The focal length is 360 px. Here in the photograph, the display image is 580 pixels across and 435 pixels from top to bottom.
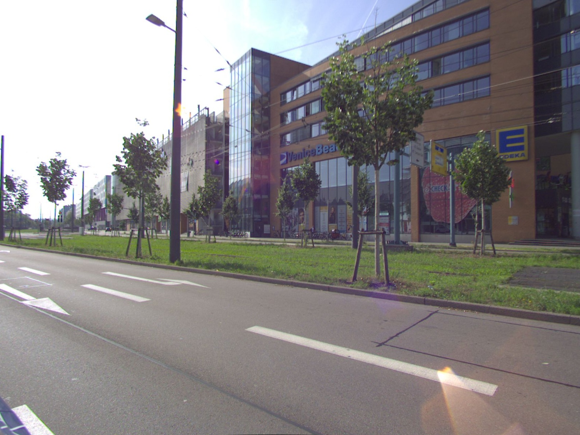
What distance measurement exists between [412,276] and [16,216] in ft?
112

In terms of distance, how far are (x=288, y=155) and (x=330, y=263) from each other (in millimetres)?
39699

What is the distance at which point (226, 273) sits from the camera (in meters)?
10.0

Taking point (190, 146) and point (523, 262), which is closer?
point (523, 262)

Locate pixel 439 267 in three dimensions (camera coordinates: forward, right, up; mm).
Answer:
(14039, 5698, -1852)

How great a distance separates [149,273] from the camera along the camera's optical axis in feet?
35.7

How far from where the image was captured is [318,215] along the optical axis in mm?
49391

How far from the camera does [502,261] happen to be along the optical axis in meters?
16.7

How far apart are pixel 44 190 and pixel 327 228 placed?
107 ft

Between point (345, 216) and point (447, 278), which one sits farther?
point (345, 216)

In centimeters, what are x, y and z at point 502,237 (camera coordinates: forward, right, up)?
(3393, 1936, -178)

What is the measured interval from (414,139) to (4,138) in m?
38.7

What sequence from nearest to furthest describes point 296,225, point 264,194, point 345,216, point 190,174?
point 345,216, point 296,225, point 264,194, point 190,174

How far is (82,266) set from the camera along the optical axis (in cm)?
1295

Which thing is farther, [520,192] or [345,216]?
[345,216]

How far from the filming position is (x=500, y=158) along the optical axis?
17.8 m

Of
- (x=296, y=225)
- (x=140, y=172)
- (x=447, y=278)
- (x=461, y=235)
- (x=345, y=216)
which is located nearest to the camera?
(x=447, y=278)

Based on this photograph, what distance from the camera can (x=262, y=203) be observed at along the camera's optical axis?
6029 centimetres

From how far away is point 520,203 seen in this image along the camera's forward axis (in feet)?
108

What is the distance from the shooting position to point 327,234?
39.7 meters

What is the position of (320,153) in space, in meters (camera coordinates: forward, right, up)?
(48.75, 4.06, 8.31)

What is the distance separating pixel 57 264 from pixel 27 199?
22417 millimetres

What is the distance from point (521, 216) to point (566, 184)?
35.3 ft
